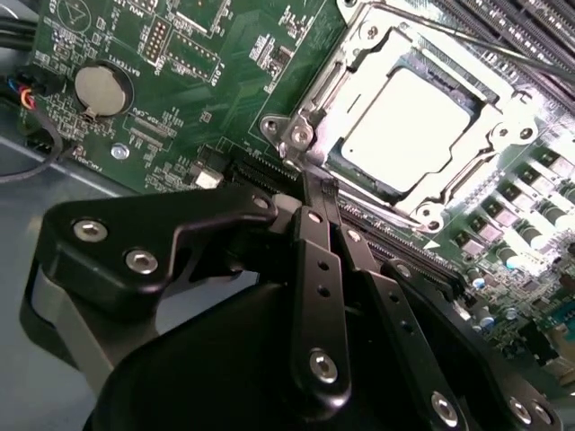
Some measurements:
Report the depth value at the cpu cover at (508,121).
A) 14.4 cm
B) 31.4 cm
Answer: A) 14.4 cm
How about the coin battery at (101,91), does it exceed 1 cm across?
A) No
B) Yes
Answer: B) Yes
i need the depth for the coin battery at (101,91)
A) 29.4 cm
B) 14.1 cm
Answer: B) 14.1 cm
